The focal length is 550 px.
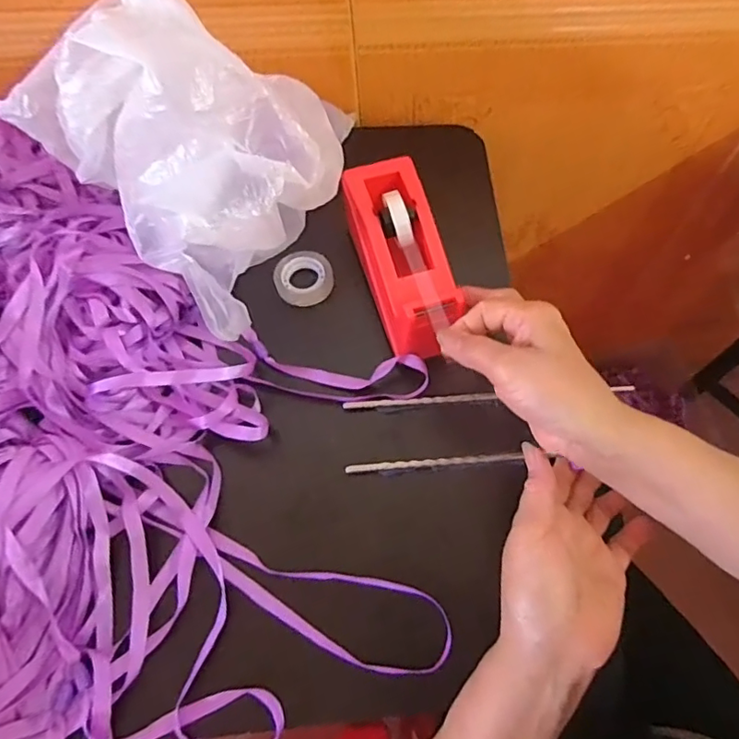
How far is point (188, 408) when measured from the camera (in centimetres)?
41.4

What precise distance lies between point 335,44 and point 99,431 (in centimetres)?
38.4

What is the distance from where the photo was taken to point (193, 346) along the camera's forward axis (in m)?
0.441

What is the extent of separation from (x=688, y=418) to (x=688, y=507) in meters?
0.939

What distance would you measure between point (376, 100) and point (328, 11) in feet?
0.295

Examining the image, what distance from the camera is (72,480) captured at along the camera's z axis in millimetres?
375

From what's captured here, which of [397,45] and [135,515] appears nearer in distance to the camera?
[135,515]

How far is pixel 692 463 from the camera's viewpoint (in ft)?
0.945

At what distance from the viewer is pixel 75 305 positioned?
42.5 cm

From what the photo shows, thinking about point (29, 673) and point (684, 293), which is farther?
point (684, 293)

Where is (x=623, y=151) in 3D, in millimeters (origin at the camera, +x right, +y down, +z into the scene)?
(306, -261, 621)

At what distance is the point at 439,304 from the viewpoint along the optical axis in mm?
374

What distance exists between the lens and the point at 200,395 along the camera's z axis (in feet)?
1.374

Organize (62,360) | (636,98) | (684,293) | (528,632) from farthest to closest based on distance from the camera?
(684,293)
(636,98)
(62,360)
(528,632)

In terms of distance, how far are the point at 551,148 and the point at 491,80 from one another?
0.136 metres

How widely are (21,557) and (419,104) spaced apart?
1.636 ft

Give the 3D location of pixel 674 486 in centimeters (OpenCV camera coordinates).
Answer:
(17.3, 6.6, 29.1)

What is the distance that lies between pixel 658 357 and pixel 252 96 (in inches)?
40.41

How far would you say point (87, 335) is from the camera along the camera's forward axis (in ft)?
1.343

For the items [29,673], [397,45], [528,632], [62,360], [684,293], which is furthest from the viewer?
[684,293]

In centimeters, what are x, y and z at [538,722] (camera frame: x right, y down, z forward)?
(9.5, 19.6, 29.6)

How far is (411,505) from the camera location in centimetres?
40.6

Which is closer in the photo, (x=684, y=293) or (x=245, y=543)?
(x=245, y=543)
